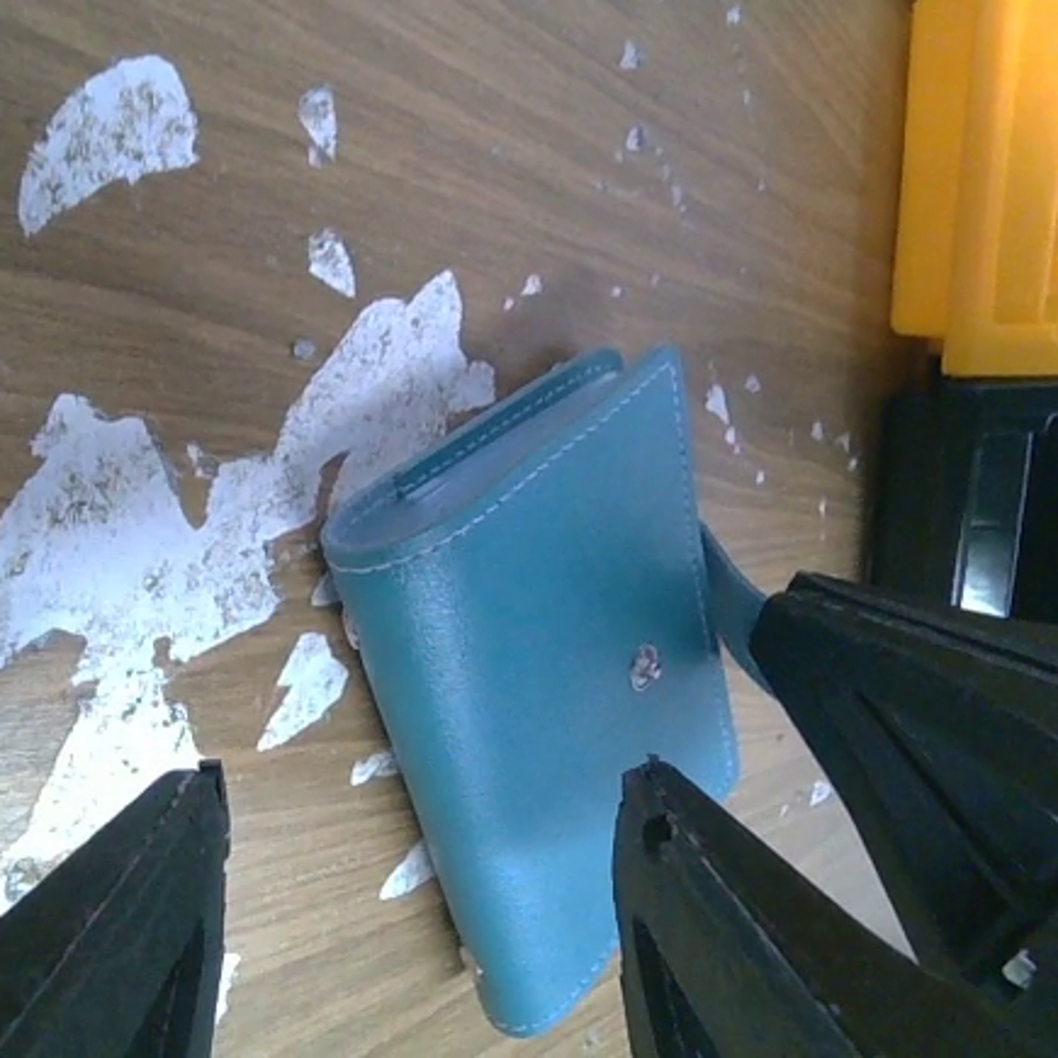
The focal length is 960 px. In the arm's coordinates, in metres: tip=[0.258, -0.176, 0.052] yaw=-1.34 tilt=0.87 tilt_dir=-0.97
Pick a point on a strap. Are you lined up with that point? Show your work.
Strap: pixel (738, 601)
Where the gripper would land if it went straight down: (168, 710)
Error right in the image ≈ 0.102 m
Error up in the image ≈ -0.002 m
Image right, in the arm's axes = (cos(yaw), sin(yaw)) = (cos(-1.34), sin(-1.34)) = (0.229, -0.973)
Image up, in the arm's axes = (-sin(yaw), cos(yaw)) = (0.973, 0.229)
Move = error right × image right + error up × image up = 0.102 × (0.229, -0.973) + (-0.002) × (0.973, 0.229) = (0.021, -0.100) m
Goal = tip + move = (0.258, -0.176) + (0.021, -0.100) = (0.279, -0.276) m
Length of the move = √(0.021² + (-0.100)²) = 0.102 m
Lined up (within 0.02 m)? 0.102 ≥ 0.02, so no
